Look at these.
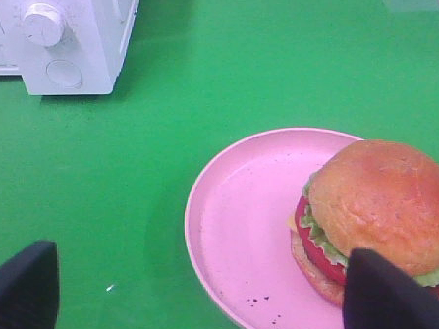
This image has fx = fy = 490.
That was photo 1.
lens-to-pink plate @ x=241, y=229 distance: 16.4 inches.
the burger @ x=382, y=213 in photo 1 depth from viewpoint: 12.3 inches.
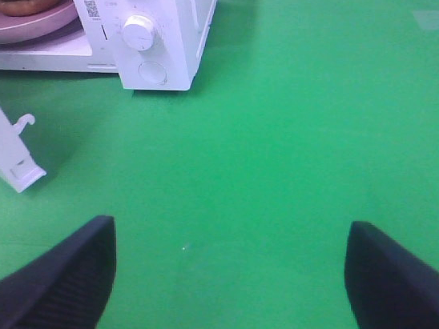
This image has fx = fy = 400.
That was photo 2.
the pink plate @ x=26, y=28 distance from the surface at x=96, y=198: 10.0 inches.
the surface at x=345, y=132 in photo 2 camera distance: 18.9 inches.
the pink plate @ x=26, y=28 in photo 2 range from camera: 20.6 inches.
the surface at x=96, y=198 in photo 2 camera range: 17.6 inches.
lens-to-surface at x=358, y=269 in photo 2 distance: 4.5 inches.
